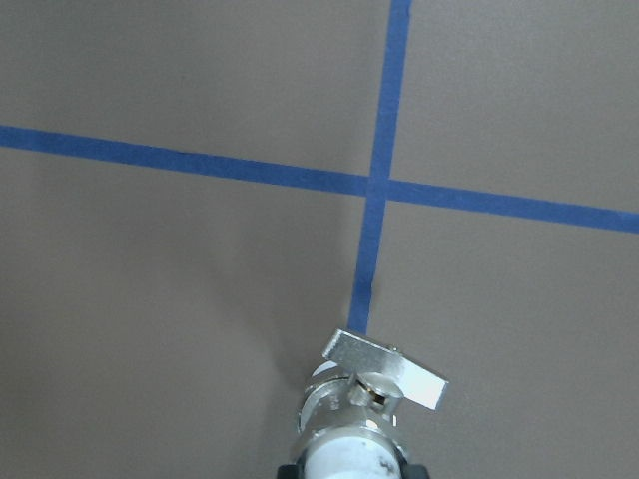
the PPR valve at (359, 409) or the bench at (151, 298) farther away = the bench
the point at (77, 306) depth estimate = 227 mm
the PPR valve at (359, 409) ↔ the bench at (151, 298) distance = 118 mm
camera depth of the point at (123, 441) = 234 mm
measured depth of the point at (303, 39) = 217 mm
